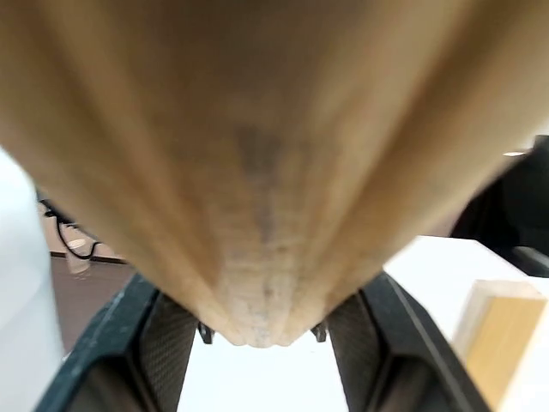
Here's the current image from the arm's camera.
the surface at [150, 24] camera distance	2.7 centimetres
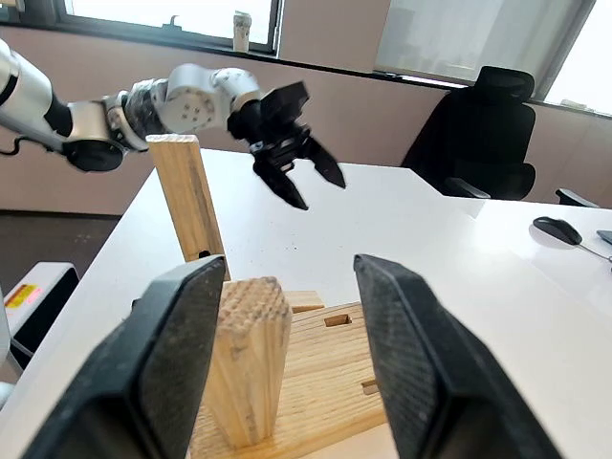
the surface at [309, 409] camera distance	25.4 centimetres
